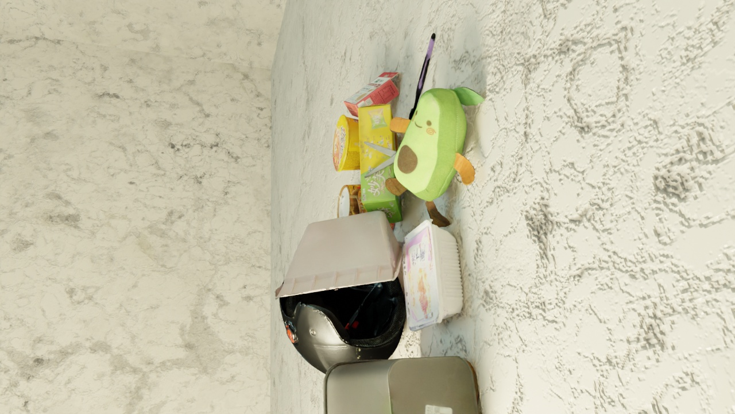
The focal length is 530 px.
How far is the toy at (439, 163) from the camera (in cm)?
89.4
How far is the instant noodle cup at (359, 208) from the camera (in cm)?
122.3
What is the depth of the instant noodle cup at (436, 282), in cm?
90.7
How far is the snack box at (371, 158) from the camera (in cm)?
110.2
